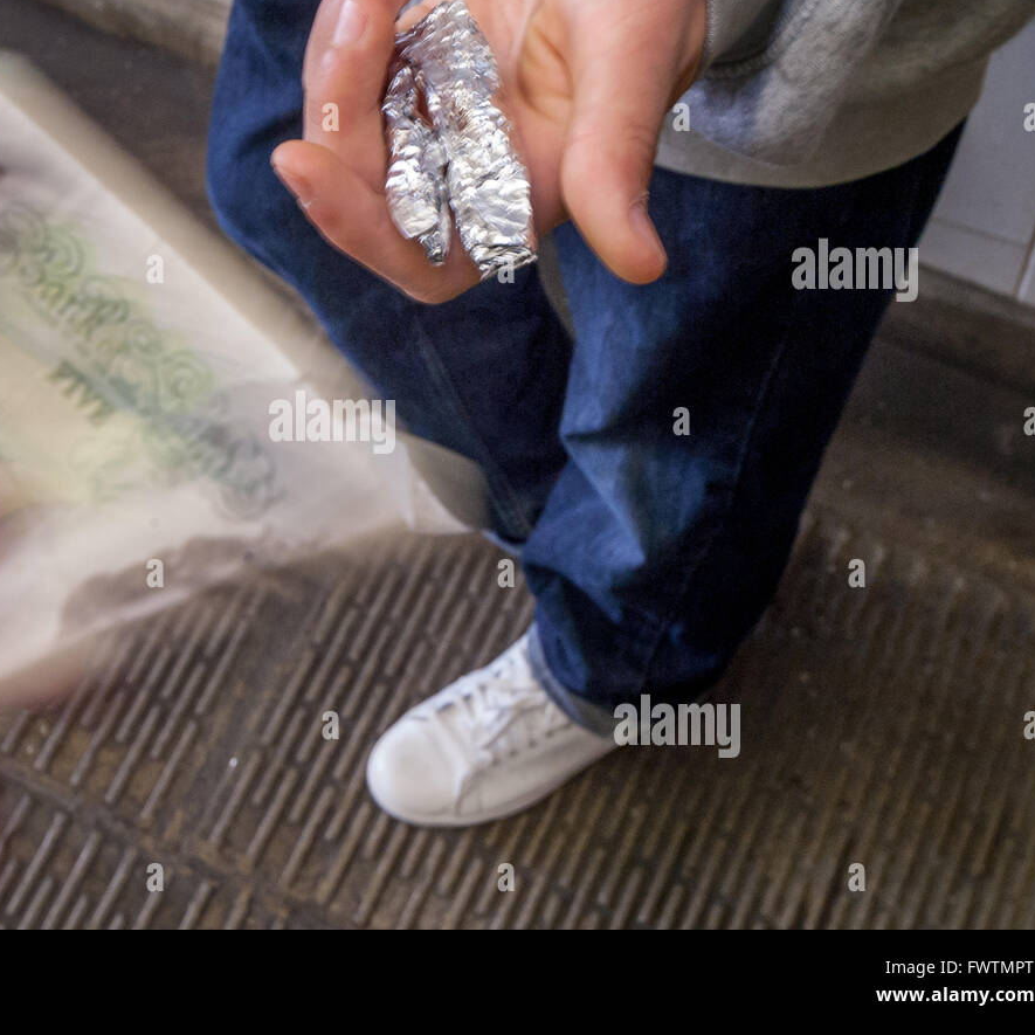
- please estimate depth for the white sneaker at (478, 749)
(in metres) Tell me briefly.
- Close to 1.29 m.
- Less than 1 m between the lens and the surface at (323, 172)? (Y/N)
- Y
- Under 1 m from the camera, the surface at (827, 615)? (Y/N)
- N
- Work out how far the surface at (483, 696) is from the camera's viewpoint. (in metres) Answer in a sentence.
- I'd estimate 1.31 m.
